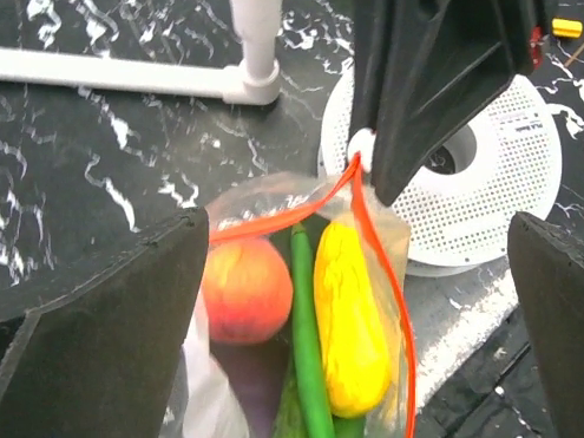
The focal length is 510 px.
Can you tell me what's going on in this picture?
A dark gripper is at the orange-trimmed edge of a clear bag of produce-like items, on a black surface with white marbling near a white spool and a white pipe.
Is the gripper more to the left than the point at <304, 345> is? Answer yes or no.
No.
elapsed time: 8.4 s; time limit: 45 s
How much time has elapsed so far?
8.4 seconds have elapsed.
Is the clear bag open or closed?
The clear bag is open at the top.
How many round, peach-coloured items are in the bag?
There is one round, peach-coloured item in the bag.
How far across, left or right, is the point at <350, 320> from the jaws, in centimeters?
Left by 0.5cm.
